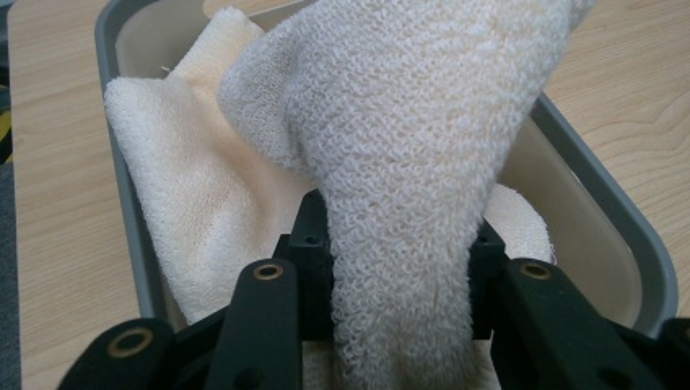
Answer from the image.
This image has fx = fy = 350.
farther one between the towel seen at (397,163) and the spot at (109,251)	The spot at (109,251)
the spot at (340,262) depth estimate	3.2 inches
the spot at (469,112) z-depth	3.1 inches
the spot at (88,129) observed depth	10.6 inches
